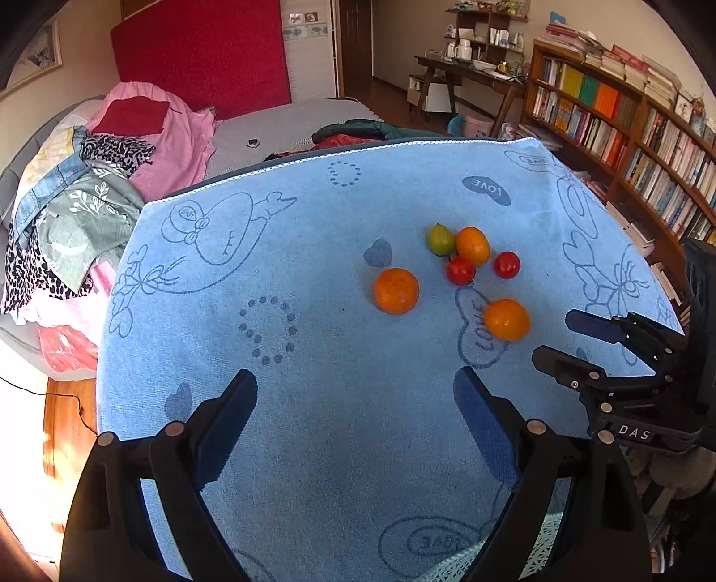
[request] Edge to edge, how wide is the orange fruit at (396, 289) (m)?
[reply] 0.039 m.
